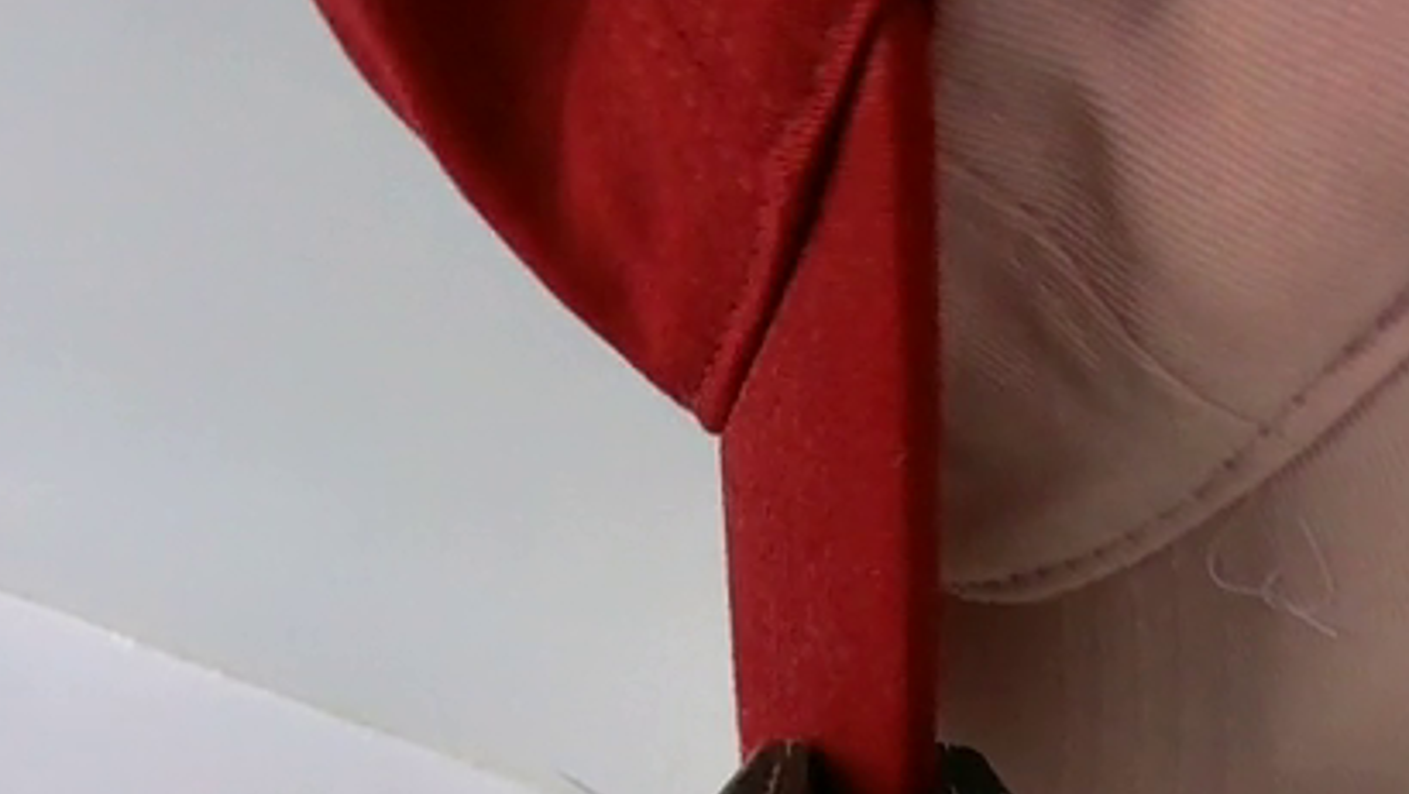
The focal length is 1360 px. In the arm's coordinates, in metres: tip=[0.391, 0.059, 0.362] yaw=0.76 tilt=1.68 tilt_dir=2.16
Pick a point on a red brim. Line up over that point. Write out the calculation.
Red brim: at (829, 448)
Spot straight below the gripper: (846, 753)
Offset right in the image ≈ 0.033 m
Offset up in the image ≈ -0.001 m
Image right, in the arm's axes = (cos(yaw), sin(yaw)) = (cos(0.76), sin(0.76)) = (0.725, 0.689)
Image up, in the arm's axes = (-sin(yaw), cos(yaw)) = (-0.689, 0.725)
Move = offset right · image right + offset up · image up = 0.033 · (0.725, 0.689) + (-0.001) · (-0.689, 0.725) = (0.025, 0.022) m
Goal = tip + move = (0.391, 0.059) + (0.025, 0.022) = (0.416, 0.081) m
Distance to move = √(0.025² + 0.022²) = 0.033 m
Lined up before the move (within 0.02 m)? 0.033 ≥ 0.02, so no
